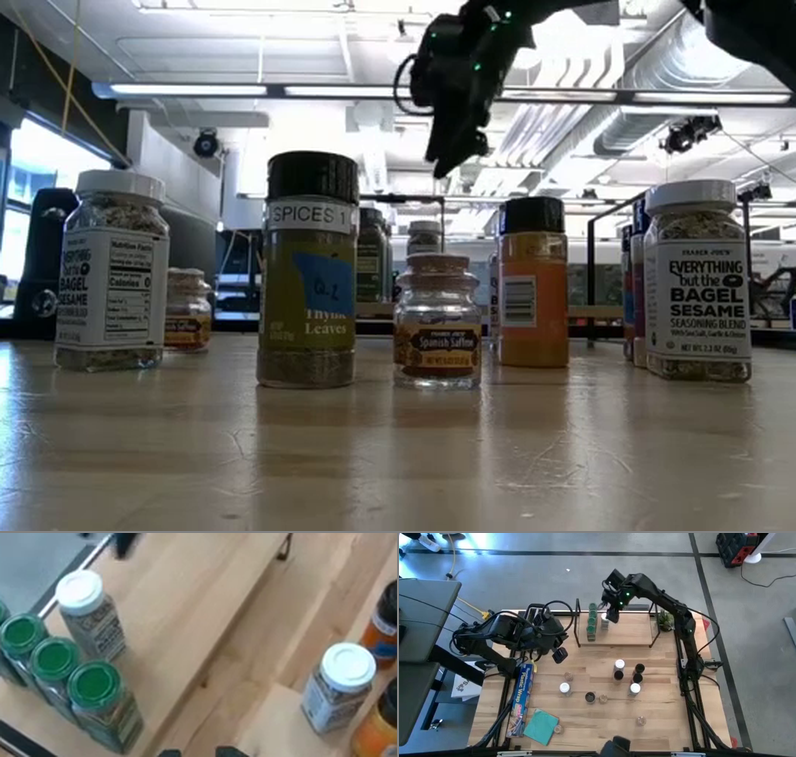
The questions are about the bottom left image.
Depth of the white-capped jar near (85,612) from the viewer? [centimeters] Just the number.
40.8
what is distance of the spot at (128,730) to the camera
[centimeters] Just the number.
41.8
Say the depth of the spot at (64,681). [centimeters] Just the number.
37.0
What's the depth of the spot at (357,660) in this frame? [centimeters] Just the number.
41.8
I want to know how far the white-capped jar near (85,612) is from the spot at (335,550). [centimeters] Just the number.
37.4
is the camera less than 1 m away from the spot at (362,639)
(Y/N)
Y
